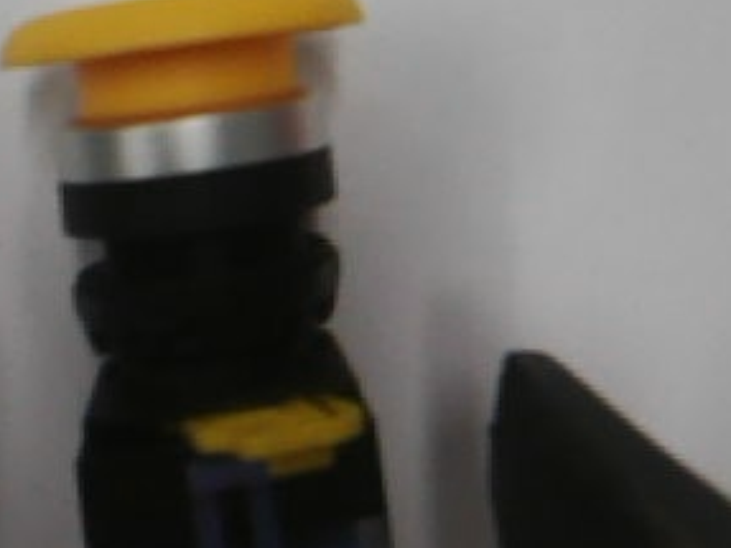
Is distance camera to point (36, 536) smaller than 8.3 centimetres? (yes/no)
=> No
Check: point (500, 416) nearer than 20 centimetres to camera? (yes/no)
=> Yes
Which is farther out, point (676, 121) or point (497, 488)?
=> Point (676, 121)
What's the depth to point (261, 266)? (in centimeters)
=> ~11.3 centimetres
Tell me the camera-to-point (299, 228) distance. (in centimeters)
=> ~11.8 centimetres
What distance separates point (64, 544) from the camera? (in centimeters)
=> ~15.4 centimetres
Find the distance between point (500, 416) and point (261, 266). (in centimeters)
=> ~3.3 centimetres
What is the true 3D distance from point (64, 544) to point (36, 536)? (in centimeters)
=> ~0.4 centimetres
